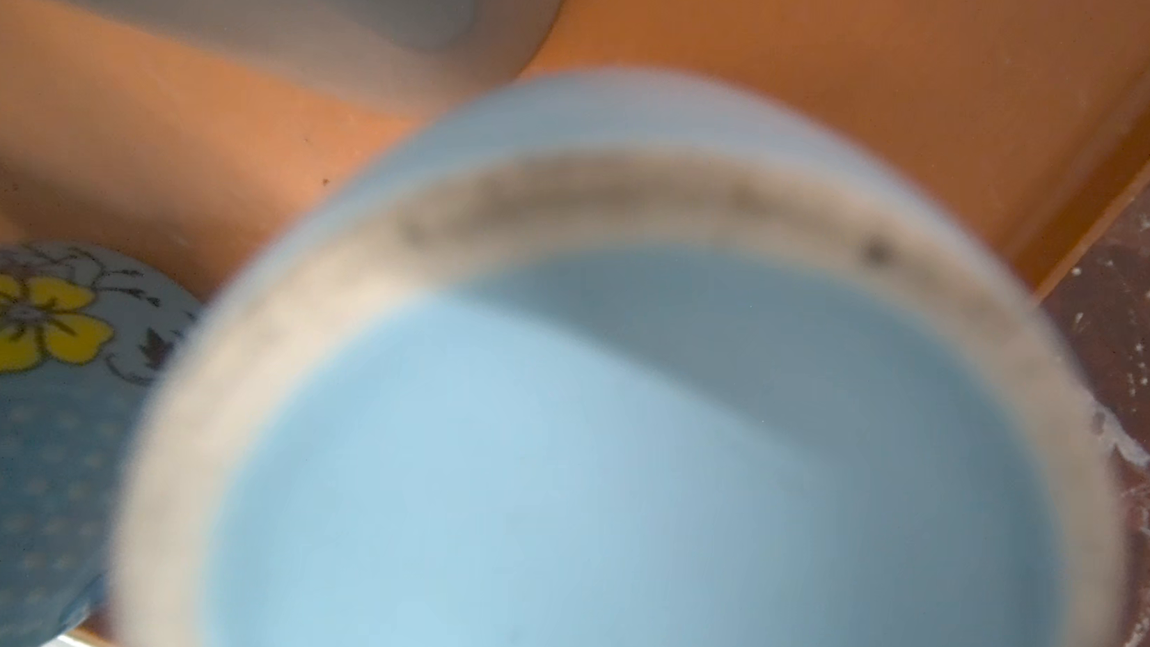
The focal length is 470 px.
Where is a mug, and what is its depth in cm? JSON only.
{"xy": [83, 320], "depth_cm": 9.8}
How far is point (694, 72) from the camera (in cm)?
11.3
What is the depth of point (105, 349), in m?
0.098
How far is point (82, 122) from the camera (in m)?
0.112
